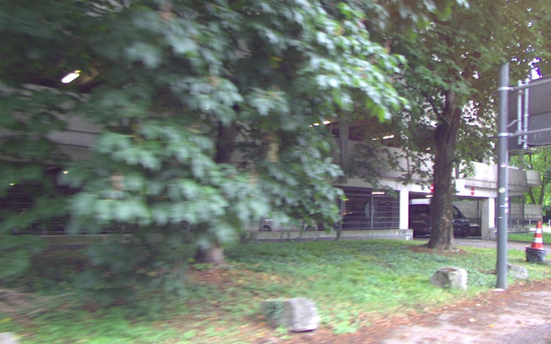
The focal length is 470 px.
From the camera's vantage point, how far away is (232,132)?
814 cm

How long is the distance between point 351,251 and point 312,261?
296 centimetres

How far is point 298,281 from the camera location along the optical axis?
7560 millimetres

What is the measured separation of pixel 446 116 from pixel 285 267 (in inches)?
268

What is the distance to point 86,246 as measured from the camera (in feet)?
16.7

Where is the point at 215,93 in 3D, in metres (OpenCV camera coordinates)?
(-0.57, -0.70, 4.47)

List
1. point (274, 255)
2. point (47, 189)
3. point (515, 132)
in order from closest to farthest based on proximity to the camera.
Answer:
point (47, 189) < point (515, 132) < point (274, 255)

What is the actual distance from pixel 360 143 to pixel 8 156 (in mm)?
10527

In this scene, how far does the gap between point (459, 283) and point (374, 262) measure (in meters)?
2.29

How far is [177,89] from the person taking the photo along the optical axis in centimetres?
446

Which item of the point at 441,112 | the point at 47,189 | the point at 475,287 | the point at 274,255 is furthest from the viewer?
the point at 441,112

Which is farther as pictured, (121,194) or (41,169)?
(41,169)

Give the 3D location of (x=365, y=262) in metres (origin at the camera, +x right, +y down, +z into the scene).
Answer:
(1.99, 1.94, 10.39)

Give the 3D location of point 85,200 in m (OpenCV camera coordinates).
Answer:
(-1.58, 0.22, 3.90)

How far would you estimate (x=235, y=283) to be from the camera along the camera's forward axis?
6983 mm

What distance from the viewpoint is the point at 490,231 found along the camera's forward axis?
24344 mm

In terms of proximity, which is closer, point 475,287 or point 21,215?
point 21,215

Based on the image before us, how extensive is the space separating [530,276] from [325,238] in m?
6.81

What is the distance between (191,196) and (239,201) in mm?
454

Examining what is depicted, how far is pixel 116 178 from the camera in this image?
13.2ft

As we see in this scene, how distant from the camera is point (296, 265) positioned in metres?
8.98

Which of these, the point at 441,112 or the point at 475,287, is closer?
the point at 475,287

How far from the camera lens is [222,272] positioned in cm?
750
